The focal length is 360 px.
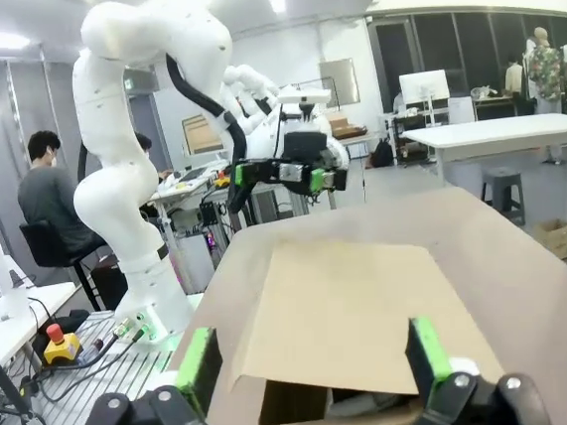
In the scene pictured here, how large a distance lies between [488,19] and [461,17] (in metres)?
0.53

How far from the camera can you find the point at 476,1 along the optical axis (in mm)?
4614

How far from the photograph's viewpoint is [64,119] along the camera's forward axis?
353.4 centimetres

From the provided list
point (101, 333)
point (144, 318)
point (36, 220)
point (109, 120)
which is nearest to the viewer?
point (109, 120)

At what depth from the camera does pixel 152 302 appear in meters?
0.73

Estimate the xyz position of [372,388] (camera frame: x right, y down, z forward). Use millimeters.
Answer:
(54, 108, 197)

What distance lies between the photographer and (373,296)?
31.6 centimetres

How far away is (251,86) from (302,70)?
11.654 feet

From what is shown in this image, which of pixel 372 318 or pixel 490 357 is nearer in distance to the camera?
pixel 490 357

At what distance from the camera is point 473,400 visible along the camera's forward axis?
86 mm

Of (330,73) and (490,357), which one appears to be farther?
(330,73)

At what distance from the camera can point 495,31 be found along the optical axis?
4.89 meters

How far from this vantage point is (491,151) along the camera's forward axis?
1.42 meters

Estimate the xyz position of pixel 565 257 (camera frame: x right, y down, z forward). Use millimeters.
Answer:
(1749, 263, 1729)

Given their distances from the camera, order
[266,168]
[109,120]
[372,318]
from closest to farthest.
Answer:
[372,318] → [266,168] → [109,120]

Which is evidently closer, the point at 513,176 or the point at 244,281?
the point at 244,281

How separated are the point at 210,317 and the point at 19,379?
23.03 inches

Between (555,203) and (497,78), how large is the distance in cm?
367.8

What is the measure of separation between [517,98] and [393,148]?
2747 mm

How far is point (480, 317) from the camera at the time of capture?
384 millimetres

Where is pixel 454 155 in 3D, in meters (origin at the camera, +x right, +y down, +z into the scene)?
(0.752, -0.258, 1.452)

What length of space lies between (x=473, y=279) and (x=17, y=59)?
422.4cm

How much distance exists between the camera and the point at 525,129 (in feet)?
4.69
